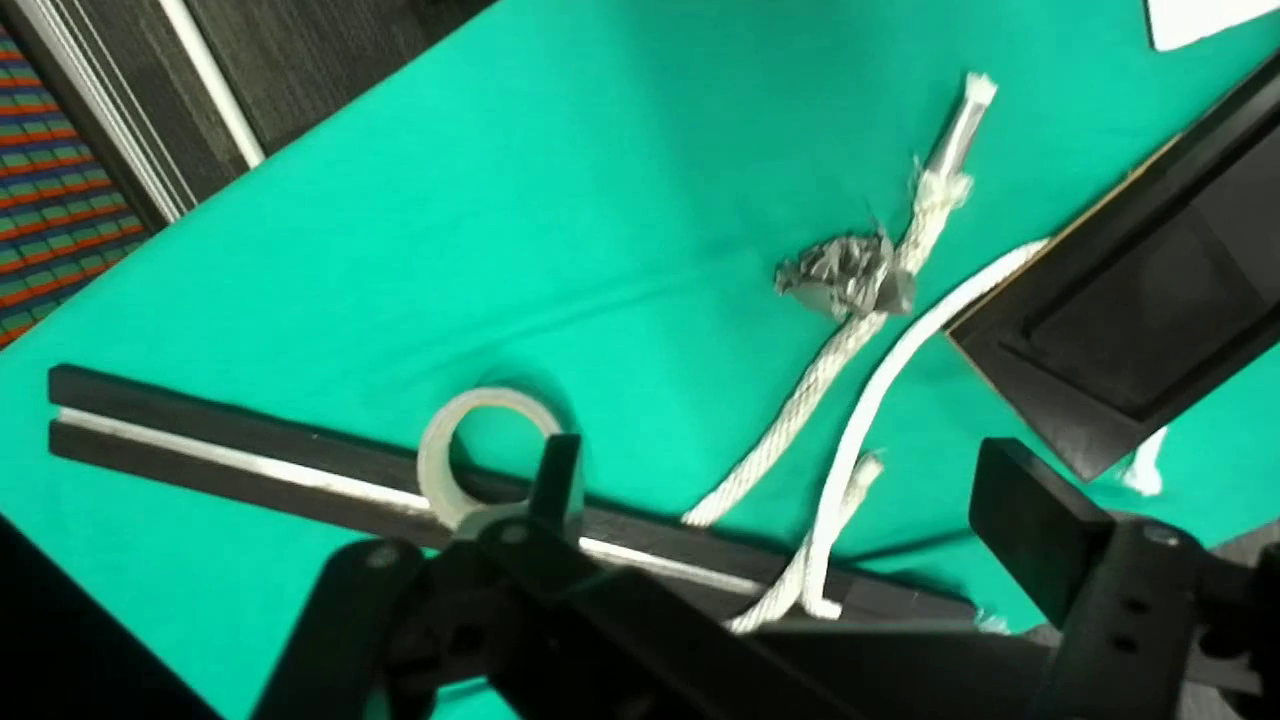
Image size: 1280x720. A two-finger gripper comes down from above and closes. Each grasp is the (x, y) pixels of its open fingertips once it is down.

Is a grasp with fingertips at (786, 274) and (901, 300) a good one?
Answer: No

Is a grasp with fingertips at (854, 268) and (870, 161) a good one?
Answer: No

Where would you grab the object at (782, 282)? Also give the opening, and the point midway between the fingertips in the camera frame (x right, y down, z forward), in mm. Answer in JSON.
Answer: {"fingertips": [[827, 231], [859, 341]], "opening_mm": 76, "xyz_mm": [128, -49, 467]}

